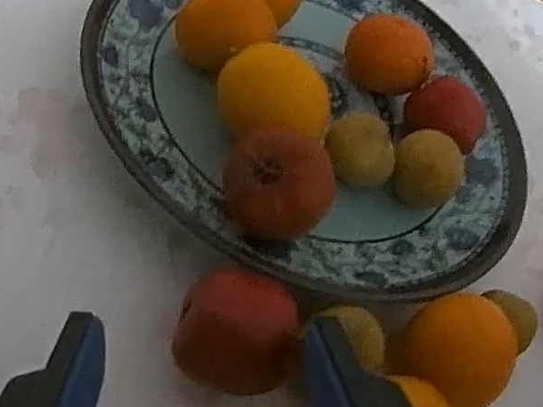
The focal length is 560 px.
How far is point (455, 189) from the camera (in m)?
0.195
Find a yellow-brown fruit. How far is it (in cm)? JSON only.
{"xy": [428, 160], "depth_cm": 17.3}
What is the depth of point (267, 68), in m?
0.162
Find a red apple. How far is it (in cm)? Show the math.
Location: (235, 333)
Endpoints: (222, 390), (256, 274)
Span in the image = √((256 − 222)² + (390 − 274)²) = 121 px
Physical span ≈ 2.9 cm
Depth = focal length × physical span ÷ span in the image = 560 × 2.9 ÷ 121 = 13.4 cm
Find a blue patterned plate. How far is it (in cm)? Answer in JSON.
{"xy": [377, 251], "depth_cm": 17.0}
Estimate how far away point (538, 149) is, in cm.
23.3
